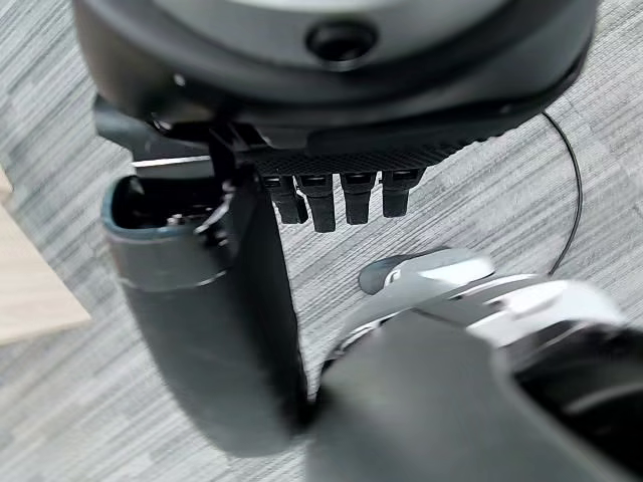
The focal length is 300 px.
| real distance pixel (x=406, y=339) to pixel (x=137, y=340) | 709 mm |
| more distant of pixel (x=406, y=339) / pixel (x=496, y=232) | pixel (x=496, y=232) |
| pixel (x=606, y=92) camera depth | 522 mm |
